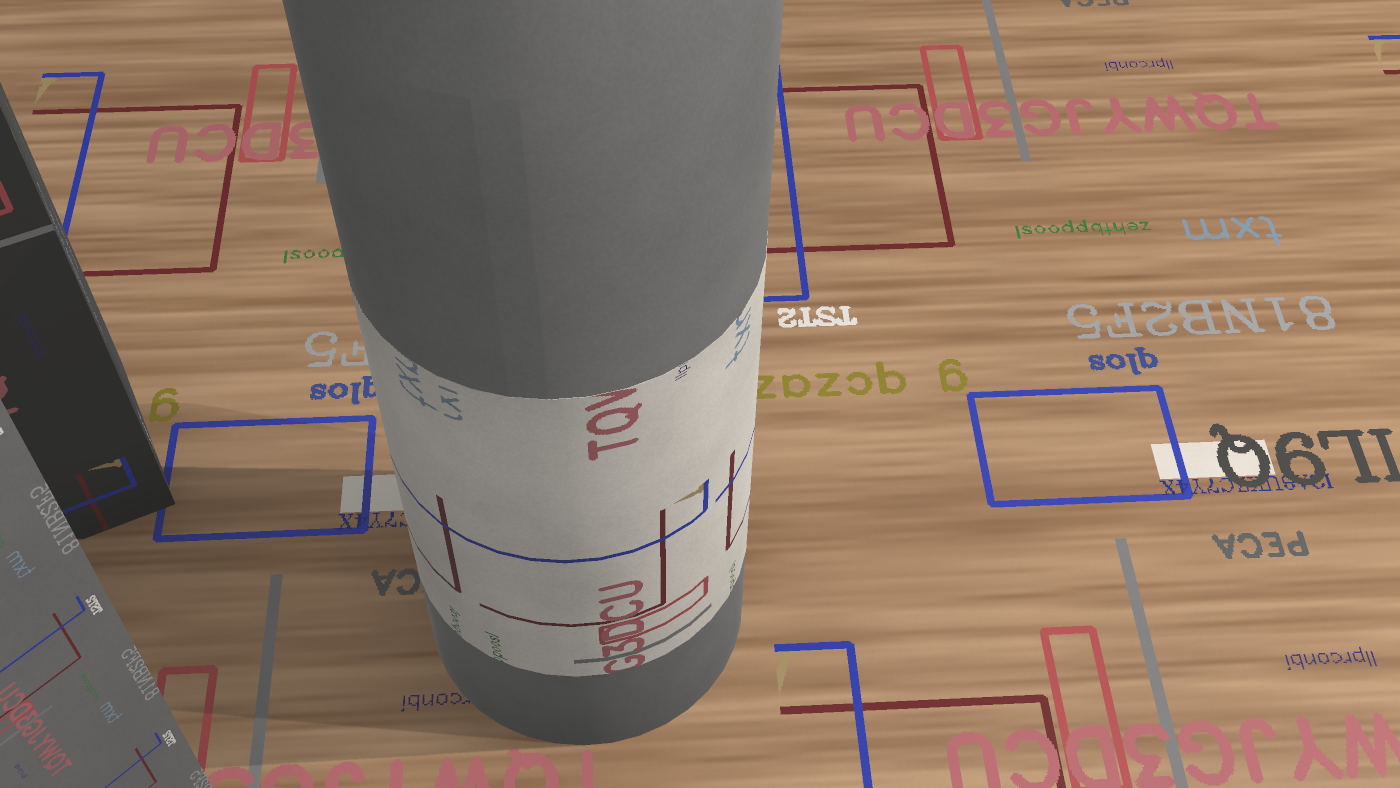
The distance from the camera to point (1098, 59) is 24 in.
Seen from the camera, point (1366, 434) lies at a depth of 20 in.
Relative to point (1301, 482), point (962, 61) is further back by 4 in.
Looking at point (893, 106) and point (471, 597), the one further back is point (893, 106).
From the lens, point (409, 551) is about 19 in away.
